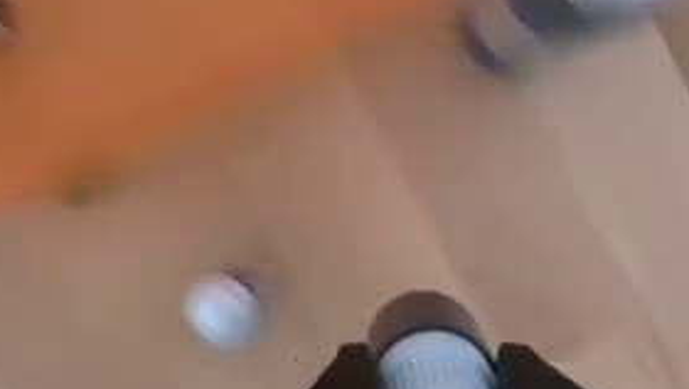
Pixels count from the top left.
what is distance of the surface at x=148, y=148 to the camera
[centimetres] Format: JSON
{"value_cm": 24.8}
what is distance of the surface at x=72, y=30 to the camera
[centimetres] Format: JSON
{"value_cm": 24.8}
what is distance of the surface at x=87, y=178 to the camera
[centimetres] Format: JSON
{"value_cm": 24.8}
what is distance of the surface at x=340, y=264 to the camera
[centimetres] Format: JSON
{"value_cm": 25.0}
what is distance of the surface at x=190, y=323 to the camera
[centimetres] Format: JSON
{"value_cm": 24.8}
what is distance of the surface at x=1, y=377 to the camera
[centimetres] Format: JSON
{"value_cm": 24.7}
